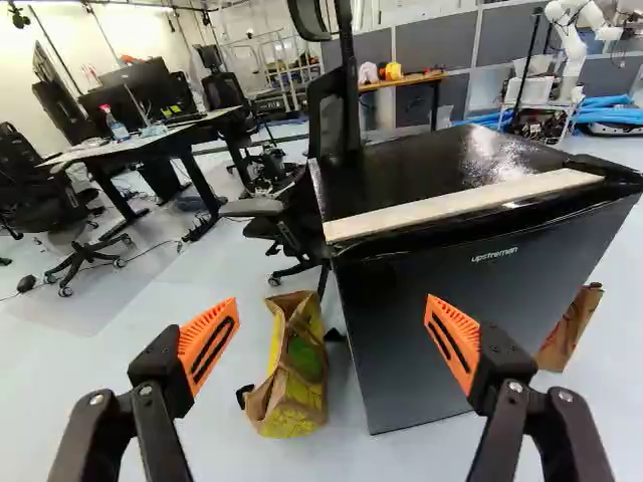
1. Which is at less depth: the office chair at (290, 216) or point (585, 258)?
Point (585, 258)
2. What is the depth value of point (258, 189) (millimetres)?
About 2375 millimetres
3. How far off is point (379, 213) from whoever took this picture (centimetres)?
About 36.4 centimetres
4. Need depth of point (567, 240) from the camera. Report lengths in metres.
About 0.354 metres
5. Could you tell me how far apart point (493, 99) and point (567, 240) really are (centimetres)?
About 319.6 centimetres
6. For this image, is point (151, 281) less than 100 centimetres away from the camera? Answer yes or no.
No
